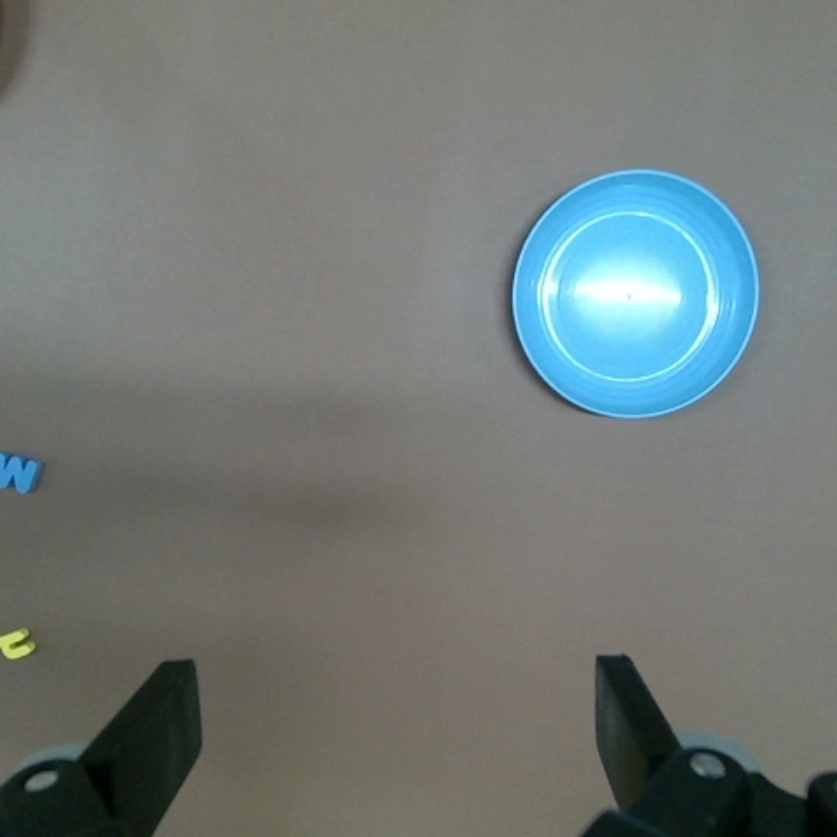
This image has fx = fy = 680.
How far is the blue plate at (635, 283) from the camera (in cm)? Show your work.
Actual span ≈ 19.5 cm
Edges: (635, 171), (635, 417)
Apparent span = 417 - 171 = 246 px
Distance = focal length * actual span / apparent span = 680 * 19.5 / 246 = 53.9 cm
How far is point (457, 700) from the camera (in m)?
0.613
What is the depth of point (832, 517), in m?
0.579
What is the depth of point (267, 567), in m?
0.602
